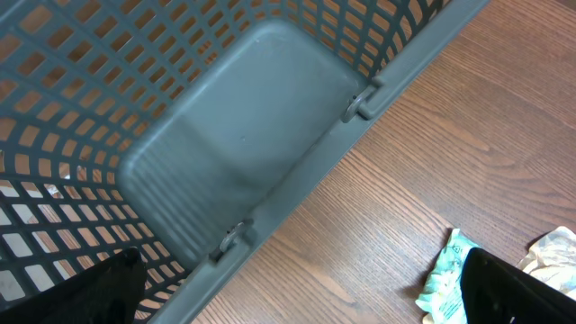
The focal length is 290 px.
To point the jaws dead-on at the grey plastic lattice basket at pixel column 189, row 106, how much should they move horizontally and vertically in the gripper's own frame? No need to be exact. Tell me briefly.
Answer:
Shift 15 centimeters to the left and 5 centimeters down.
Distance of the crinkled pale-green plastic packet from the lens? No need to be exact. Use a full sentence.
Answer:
Measured from the camera, the crinkled pale-green plastic packet is 34 centimeters away.
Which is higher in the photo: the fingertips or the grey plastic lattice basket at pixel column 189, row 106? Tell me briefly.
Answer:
The grey plastic lattice basket at pixel column 189, row 106 is higher in the photo.
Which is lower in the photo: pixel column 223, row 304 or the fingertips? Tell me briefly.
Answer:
In the photo, pixel column 223, row 304 appears lower than the fingertips.
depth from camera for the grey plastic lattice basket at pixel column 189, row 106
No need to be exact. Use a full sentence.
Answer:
From the lens, the grey plastic lattice basket is about 45 centimeters away.
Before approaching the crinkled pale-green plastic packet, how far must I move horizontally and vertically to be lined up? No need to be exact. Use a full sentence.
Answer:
Lining the jaws up with the crinkled pale-green plastic packet requires a translation of 18 centimeters to the right and 23 centimeters down.
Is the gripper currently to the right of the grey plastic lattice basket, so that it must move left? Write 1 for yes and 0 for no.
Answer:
1
